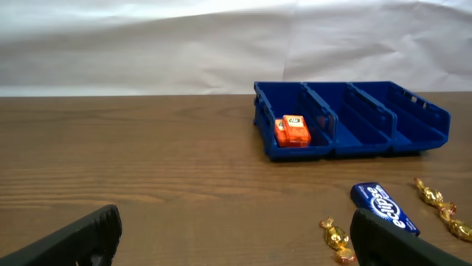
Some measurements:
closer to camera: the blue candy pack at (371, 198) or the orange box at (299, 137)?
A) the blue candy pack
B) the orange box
A

